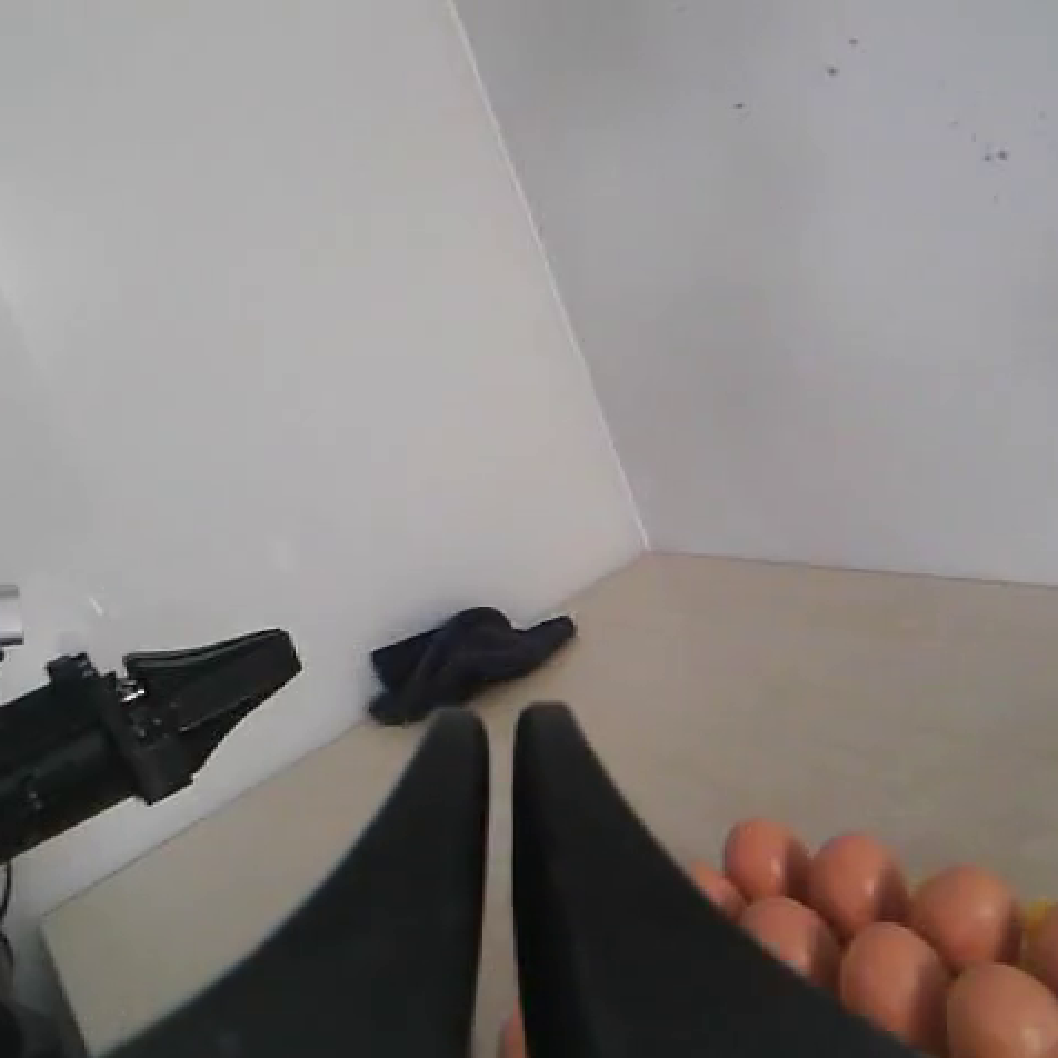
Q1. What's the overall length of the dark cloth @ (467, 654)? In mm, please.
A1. 193 mm

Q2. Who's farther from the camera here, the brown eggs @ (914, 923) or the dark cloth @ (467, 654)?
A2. the dark cloth

